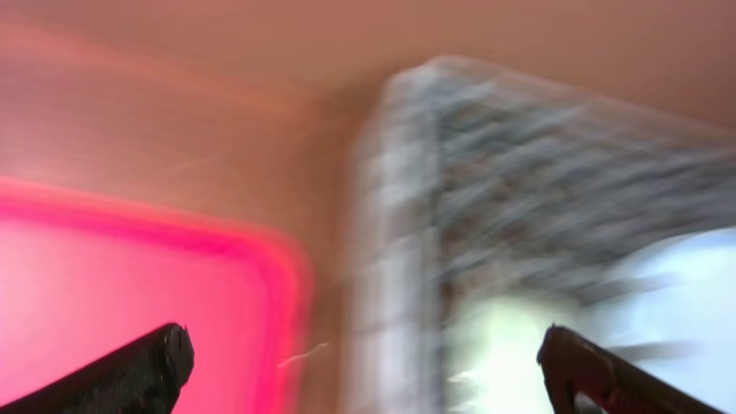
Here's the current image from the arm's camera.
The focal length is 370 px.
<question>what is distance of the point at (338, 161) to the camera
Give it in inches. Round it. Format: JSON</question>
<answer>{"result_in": 15}</answer>
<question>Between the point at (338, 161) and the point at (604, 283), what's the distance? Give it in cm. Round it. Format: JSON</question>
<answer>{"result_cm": 28}</answer>
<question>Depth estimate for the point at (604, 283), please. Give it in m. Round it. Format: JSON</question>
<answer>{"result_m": 0.35}</answer>
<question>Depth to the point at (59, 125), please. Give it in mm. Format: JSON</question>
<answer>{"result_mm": 313}</answer>
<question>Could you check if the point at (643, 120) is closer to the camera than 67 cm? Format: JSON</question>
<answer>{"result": true}</answer>
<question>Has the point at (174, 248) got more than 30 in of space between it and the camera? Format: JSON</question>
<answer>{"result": false}</answer>
